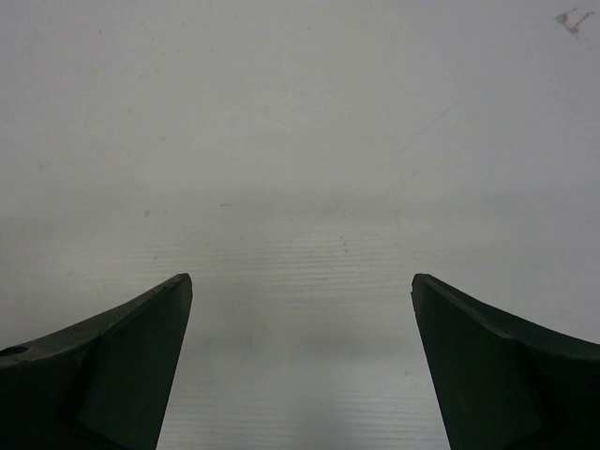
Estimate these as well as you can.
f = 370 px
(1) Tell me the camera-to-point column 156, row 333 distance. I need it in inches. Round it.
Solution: 4
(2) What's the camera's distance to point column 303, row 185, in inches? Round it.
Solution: 11
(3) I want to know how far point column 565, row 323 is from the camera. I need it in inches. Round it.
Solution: 10
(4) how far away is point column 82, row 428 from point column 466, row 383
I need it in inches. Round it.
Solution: 4
